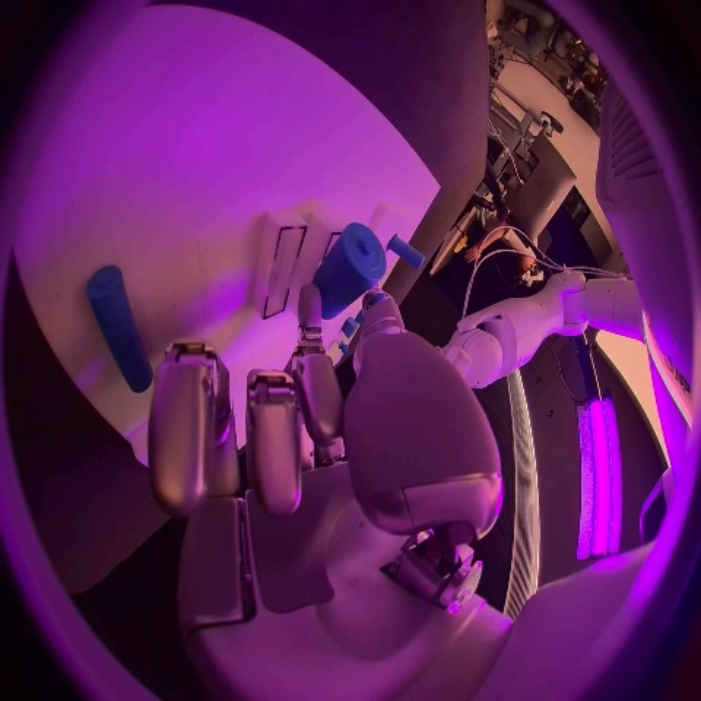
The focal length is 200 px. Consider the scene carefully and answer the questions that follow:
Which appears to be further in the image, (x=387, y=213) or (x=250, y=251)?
(x=387, y=213)

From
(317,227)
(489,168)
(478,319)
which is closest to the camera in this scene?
(317,227)

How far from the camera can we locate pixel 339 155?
0.090m

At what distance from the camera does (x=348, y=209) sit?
0.426 ft

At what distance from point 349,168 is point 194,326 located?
0.387ft

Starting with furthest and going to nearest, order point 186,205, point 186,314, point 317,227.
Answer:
point 317,227, point 186,314, point 186,205

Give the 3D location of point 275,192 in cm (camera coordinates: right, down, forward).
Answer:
(-3.4, -6.1, 8.0)

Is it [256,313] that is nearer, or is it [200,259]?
[200,259]

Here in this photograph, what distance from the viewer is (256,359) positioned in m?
0.168

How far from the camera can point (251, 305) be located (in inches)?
4.73

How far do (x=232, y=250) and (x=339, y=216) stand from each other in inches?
3.03

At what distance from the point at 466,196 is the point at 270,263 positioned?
0.591m

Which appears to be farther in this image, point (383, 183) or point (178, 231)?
point (383, 183)

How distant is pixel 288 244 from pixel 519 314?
390 millimetres

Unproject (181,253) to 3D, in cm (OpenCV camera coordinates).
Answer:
(-6.9, -3.2, 6.2)

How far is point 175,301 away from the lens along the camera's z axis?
0.072 meters

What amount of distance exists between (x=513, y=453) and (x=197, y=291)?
295.7 cm

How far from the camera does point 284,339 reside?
0.606ft

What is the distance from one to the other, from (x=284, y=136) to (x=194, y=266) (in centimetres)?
6.1

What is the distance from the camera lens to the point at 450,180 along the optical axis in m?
0.253

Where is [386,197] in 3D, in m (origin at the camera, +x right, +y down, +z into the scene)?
(0.037, -0.109, 0.154)

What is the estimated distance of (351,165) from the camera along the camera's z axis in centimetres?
10.2

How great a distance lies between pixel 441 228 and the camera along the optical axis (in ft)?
1.419
